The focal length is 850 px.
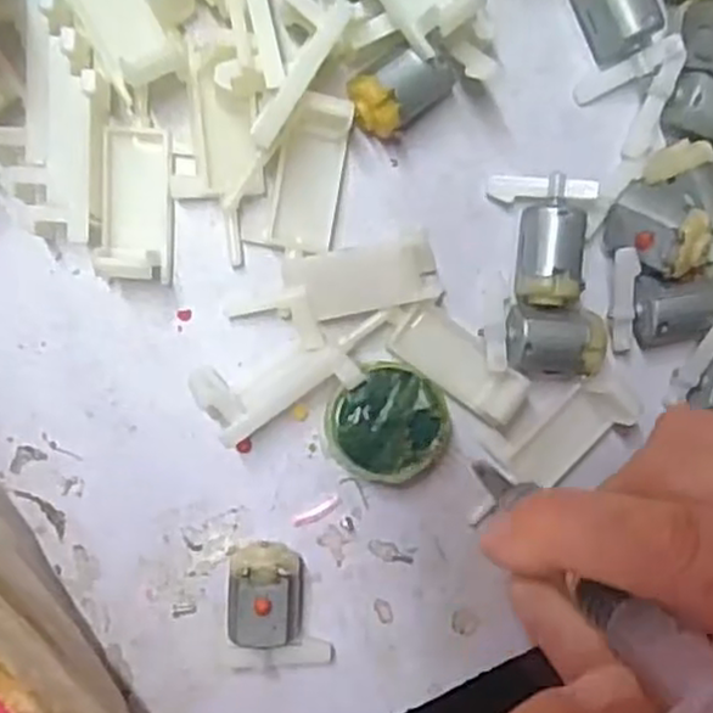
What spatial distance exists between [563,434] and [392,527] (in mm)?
58

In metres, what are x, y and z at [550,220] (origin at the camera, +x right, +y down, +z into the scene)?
(0.054, -0.038, 0.236)

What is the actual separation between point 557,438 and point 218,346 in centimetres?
10.3

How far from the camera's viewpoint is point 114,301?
0.240 m

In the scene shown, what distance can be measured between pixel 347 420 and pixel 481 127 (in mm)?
93

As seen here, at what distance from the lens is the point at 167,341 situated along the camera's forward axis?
24.2cm

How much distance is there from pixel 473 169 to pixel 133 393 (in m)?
0.117

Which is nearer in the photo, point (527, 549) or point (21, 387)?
point (527, 549)

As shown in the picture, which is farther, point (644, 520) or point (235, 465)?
point (235, 465)

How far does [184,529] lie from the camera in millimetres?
245

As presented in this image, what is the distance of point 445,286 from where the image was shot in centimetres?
24.8

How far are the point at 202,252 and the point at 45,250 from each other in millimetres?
42

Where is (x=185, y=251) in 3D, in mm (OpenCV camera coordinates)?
(-48, -29, 242)

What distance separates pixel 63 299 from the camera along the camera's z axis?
0.787 feet

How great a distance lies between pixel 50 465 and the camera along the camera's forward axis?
0.241 m

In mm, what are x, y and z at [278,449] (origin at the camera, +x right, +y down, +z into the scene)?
(-23, 27, 246)

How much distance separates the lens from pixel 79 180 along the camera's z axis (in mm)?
223

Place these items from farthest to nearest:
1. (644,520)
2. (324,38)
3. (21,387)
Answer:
(21,387), (324,38), (644,520)

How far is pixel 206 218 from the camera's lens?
0.242 meters

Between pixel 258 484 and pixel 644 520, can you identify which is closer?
pixel 644 520

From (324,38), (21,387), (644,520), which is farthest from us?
(21,387)

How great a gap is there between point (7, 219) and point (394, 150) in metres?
0.108

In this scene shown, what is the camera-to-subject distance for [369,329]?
0.240m
